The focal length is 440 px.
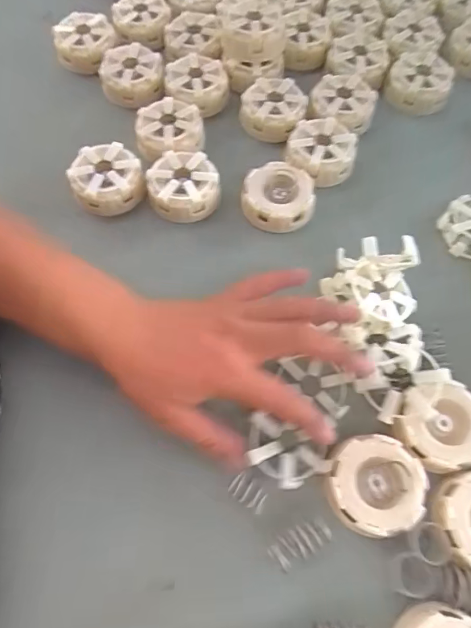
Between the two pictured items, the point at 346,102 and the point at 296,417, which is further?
the point at 346,102

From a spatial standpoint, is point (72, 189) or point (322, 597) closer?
point (322, 597)

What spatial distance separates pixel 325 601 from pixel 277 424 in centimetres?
11.2

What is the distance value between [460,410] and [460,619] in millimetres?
123

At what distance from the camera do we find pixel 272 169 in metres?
0.388

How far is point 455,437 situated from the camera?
306 mm

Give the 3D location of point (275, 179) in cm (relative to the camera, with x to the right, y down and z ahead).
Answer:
(3.5, -11.6, 38.4)

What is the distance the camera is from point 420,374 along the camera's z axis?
0.990 feet

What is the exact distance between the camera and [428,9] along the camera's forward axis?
0.451m

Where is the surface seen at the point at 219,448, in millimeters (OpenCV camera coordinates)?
(-11, 90, 297)

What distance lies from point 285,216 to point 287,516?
0.757 feet

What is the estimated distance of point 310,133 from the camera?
1.284 ft

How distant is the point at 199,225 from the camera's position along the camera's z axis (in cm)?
39.0

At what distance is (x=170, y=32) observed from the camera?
0.442m

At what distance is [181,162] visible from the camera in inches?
15.08

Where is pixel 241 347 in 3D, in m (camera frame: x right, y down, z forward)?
(0.004, 0.022, 0.290)

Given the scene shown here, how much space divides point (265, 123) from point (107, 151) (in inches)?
5.72

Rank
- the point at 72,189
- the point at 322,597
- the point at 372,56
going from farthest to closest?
the point at 372,56
the point at 72,189
the point at 322,597

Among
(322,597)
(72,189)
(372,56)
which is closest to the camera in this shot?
(322,597)

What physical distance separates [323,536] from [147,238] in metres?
0.271

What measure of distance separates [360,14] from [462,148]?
0.171m

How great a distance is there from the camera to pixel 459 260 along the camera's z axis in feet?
1.223

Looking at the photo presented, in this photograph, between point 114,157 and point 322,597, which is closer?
point 322,597
